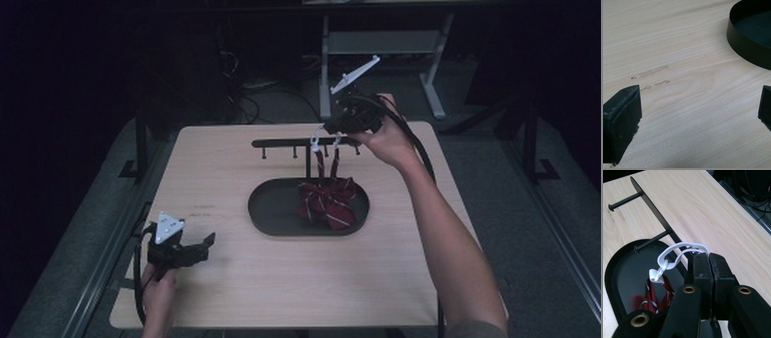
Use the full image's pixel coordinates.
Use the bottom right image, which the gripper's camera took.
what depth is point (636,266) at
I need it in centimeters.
34.7 centimeters from the camera.
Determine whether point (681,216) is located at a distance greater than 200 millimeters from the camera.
Yes.
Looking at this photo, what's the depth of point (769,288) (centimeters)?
Around 33.5 centimeters.
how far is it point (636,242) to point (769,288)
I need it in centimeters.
roughly 31.8 centimeters
